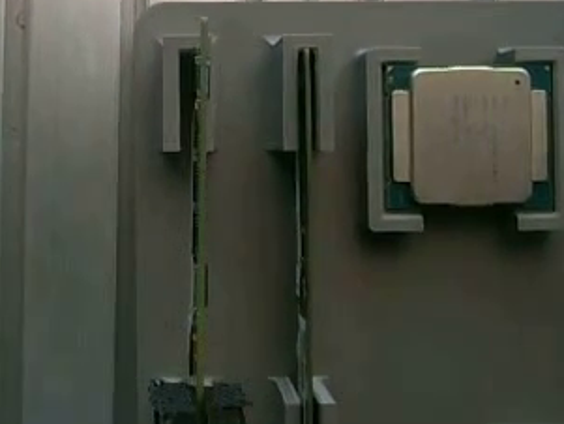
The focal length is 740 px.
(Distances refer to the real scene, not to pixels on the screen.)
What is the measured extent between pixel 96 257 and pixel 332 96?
0.308 ft

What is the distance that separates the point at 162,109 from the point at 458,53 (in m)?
0.101

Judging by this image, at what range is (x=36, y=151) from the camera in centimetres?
23.9

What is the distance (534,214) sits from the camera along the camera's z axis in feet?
0.823

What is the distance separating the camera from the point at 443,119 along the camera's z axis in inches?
9.45

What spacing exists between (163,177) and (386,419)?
0.356 ft

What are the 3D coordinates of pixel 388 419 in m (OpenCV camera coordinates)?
(0.034, 0.068, 0.260)

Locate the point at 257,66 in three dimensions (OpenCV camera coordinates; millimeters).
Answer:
(-8, -48, 244)

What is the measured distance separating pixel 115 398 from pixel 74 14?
130 mm

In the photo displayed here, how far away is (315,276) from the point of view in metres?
0.252

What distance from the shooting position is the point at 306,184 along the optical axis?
0.750 feet

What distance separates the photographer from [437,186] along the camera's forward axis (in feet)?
0.794

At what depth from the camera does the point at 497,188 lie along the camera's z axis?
0.803ft

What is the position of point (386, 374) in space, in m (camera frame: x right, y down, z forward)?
(0.033, 0.053, 0.259)

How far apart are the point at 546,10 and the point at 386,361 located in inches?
5.07

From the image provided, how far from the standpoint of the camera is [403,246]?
25.5 centimetres

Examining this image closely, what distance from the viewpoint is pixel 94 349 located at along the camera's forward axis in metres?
0.246

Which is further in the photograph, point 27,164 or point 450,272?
point 450,272

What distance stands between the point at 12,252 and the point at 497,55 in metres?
0.174
